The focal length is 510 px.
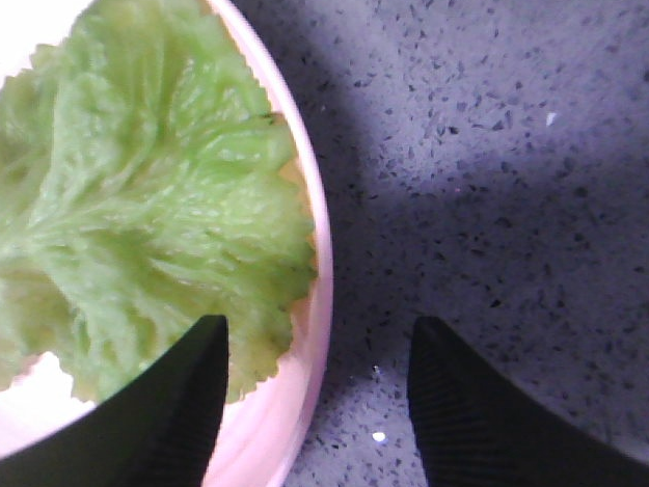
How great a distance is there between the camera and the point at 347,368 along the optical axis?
0.14 m

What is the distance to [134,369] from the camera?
5.49 inches

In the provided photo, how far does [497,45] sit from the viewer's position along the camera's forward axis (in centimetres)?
12.7

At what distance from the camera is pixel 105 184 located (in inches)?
5.24

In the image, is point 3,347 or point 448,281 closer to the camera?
point 448,281

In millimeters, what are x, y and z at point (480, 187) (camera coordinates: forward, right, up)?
(130, 39, 14)

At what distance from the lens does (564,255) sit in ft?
0.41

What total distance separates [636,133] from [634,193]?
1.4cm

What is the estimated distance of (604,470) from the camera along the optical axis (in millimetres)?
64

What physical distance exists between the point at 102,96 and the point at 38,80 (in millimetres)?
34

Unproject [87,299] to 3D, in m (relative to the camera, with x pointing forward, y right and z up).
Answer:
(0.138, -0.063, -0.015)

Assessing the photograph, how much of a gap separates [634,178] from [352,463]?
0.337 feet

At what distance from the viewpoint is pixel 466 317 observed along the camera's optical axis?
13.4cm

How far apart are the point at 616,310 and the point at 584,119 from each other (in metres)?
0.05

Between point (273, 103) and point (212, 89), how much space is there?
0.058 ft

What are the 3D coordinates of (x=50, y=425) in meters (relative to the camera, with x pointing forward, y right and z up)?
(0.171, -0.089, -0.059)

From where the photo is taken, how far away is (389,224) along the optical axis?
0.14 meters

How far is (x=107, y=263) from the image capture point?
134 millimetres

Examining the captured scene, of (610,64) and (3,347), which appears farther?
(3,347)

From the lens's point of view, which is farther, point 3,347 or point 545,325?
point 3,347

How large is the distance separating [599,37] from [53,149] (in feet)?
0.46
